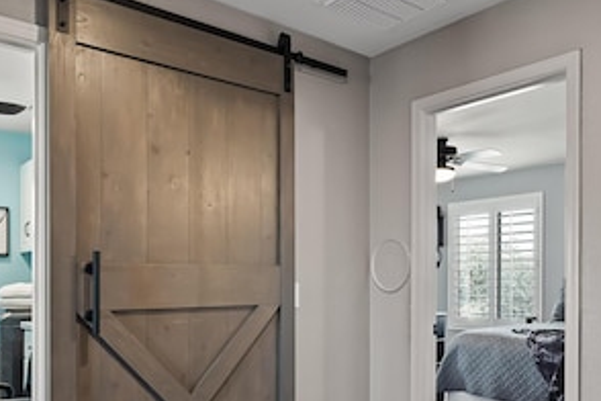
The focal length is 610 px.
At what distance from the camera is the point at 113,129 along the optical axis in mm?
2647

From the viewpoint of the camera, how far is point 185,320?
276cm

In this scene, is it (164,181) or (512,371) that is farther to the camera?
(512,371)

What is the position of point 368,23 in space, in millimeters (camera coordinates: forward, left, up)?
(3301, -367, 900)

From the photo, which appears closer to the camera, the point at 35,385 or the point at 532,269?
the point at 35,385

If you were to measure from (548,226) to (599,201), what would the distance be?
5.22 m

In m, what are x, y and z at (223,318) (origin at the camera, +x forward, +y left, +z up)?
(2.89, 0.36, -0.57)

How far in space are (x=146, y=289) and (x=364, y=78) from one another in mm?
1876

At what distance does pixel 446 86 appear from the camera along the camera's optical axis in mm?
3270

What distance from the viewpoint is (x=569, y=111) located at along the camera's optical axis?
2.67m

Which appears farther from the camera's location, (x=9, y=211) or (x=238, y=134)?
(x=9, y=211)

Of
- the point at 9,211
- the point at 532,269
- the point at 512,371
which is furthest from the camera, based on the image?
the point at 532,269

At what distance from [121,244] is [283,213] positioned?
0.88 meters

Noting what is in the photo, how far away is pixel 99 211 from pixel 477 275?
21.1ft

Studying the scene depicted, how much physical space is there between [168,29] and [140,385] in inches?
62.0

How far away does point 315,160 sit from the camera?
11.2ft

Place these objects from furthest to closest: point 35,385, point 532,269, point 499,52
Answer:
point 532,269
point 499,52
point 35,385

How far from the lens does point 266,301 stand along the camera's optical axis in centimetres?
304

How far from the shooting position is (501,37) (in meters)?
3.02

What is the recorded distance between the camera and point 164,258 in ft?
8.92

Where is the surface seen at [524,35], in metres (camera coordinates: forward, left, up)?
(2.91, -1.05, 0.75)

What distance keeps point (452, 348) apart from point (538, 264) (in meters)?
2.64

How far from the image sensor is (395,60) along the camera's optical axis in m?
3.61
